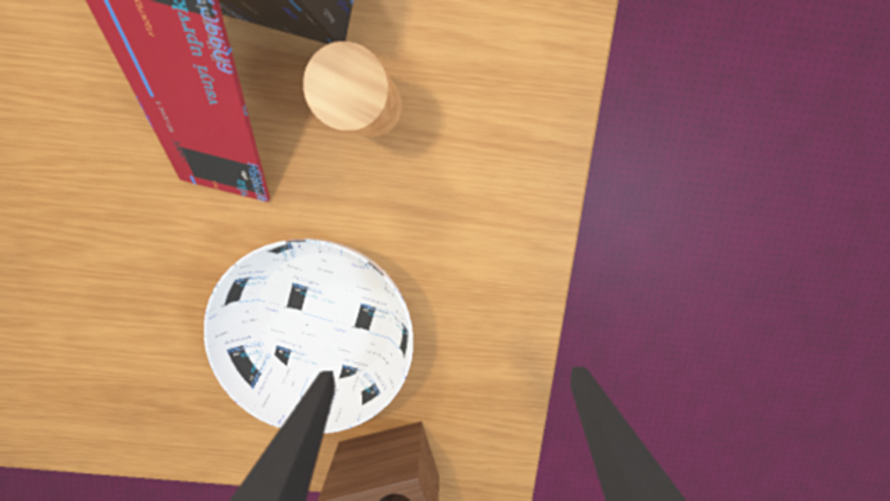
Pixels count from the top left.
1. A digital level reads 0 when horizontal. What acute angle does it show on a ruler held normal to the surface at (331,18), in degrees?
0
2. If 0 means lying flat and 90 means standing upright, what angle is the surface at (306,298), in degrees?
0
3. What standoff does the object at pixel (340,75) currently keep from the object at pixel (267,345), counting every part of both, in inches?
3
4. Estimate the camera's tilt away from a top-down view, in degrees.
13
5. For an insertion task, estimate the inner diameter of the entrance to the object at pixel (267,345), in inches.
5
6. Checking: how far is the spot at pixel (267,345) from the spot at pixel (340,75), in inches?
9
